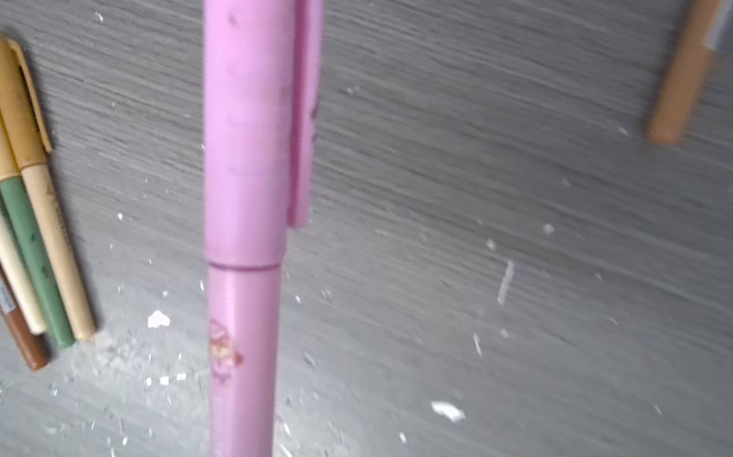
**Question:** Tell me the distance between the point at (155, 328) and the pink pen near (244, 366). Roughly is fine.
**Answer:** It's about 16cm.

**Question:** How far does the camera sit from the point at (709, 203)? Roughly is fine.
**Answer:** Depth: 22cm.

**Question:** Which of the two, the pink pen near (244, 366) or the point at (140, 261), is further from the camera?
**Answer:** The point at (140, 261), by depth.

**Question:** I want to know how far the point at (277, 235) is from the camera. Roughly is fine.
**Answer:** Around 7cm.

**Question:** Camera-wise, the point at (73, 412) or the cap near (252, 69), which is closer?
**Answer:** The cap near (252, 69) is closer.

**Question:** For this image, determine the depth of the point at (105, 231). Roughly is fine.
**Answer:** 21cm from the camera.

